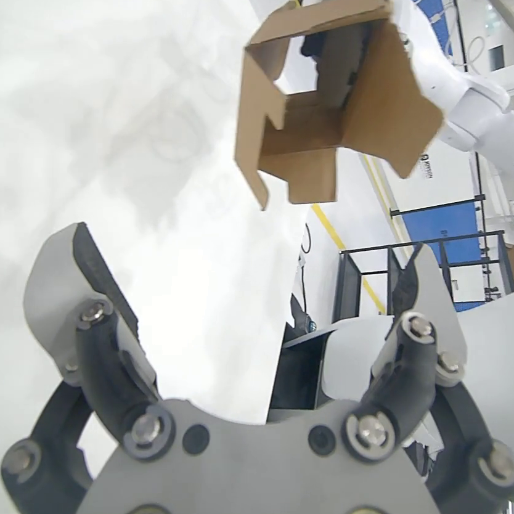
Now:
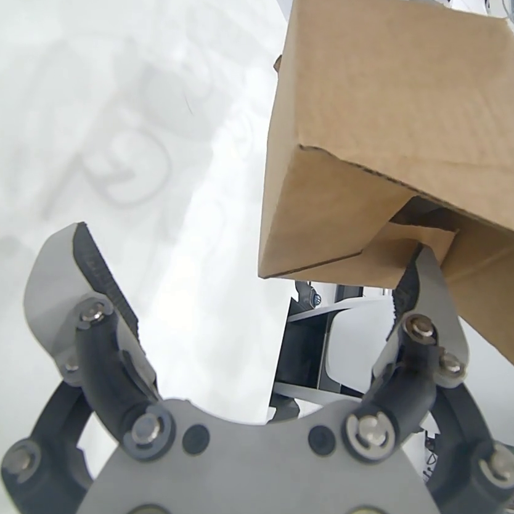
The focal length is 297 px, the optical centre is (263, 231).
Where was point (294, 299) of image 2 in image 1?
[289, 325]
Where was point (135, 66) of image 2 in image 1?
[164, 103]
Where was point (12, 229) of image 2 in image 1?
[68, 221]
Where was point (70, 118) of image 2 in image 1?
[115, 139]
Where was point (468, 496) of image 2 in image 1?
on the gripper
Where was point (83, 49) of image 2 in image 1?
[126, 88]
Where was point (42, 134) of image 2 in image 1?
[94, 150]
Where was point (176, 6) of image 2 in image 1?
[196, 58]
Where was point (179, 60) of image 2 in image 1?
[197, 100]
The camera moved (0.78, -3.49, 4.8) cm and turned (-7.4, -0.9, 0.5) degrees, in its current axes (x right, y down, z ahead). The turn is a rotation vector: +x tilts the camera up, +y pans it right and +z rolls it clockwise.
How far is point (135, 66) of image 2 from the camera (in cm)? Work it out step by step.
In image 1: (164, 103)
Lens distortion: too large to triangulate
Depth ≈ 26.4 cm
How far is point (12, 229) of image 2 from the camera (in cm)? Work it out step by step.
In image 1: (68, 221)
Lens distortion: too large to triangulate
Depth ≈ 17.9 cm
